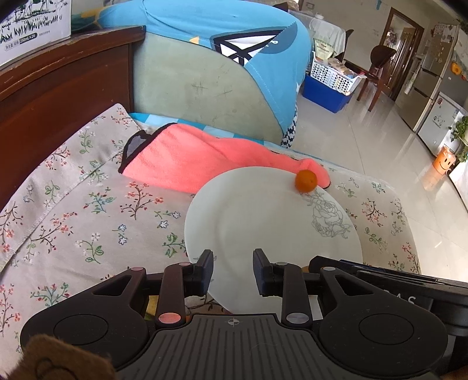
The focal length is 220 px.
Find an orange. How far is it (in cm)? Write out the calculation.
Position in the image: (306, 178)
Edge pixels: (294, 181), (317, 181)
Apparent span = 317 - 294 = 23 px
True span ~ 2.9 cm
Depth = focal length * true span / apparent span = 220 * 2.9 / 23 = 27.7 cm
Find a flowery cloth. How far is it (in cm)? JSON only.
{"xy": [77, 223], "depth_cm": 20.0}
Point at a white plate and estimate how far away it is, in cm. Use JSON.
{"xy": [247, 209], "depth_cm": 25.1}
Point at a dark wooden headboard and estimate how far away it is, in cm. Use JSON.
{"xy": [91, 81], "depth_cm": 24.6}
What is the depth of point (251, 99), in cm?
34.0
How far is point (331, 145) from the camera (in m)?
1.13
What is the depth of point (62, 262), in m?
0.17
